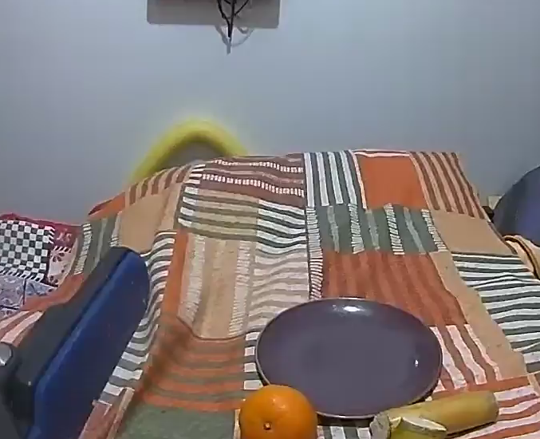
Input: Tell me if the point at x=376, y=203 is nearer to the camera than 1.8 m. Return JSON.
Output: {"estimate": true}
Input: distance from camera to the striped patchwork cloth at pixel x=233, y=283, in m? Return JSON.
Output: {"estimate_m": 0.656}
Input: Depth of the empty purple plate at pixel x=348, y=355 from the viewer, in m? Return JSON.
Output: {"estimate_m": 0.519}
Input: From the camera, how far is the point at x=539, y=255, in m? Return JSON.
Output: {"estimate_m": 0.734}
